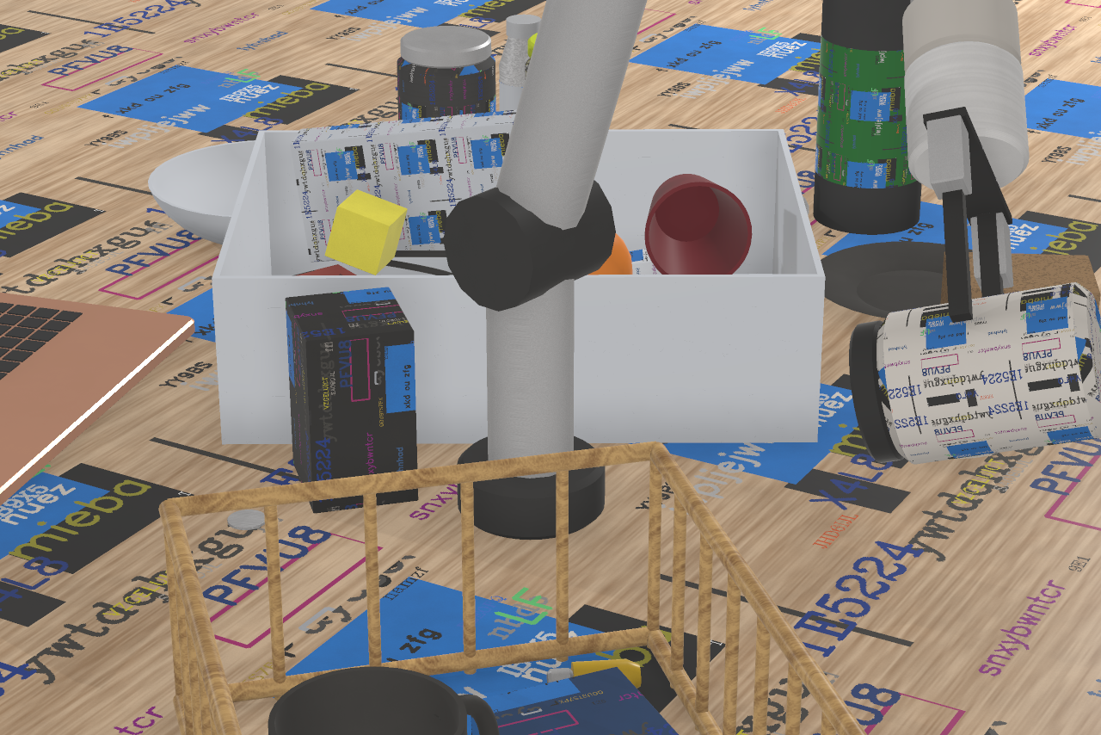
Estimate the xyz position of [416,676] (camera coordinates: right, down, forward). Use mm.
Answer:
(-64, 147, 1179)

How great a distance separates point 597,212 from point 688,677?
297mm

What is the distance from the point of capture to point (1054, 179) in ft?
7.01

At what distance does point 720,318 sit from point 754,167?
29.9 cm

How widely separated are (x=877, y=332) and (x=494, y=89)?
2.605 ft

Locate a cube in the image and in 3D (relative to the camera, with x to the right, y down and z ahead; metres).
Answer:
(365, 231), at (-0.132, -0.097, 1.767)

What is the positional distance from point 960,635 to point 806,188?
2.473 feet

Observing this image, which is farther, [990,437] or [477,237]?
[477,237]

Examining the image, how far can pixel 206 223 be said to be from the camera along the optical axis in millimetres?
1937

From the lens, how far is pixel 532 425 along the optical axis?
1524 millimetres

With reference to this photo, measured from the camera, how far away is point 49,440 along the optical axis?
1641 mm

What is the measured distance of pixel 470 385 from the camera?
5.400 feet

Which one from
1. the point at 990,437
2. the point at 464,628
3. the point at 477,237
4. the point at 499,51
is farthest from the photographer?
the point at 499,51

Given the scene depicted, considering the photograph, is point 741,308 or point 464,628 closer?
point 464,628

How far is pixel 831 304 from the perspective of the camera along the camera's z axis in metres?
1.88

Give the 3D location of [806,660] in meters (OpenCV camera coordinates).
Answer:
(0.119, 0.137, 1.155)

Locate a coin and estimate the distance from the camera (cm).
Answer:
[246,520], 155.9 cm

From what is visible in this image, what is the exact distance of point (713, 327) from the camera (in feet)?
5.35

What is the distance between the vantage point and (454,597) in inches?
57.97
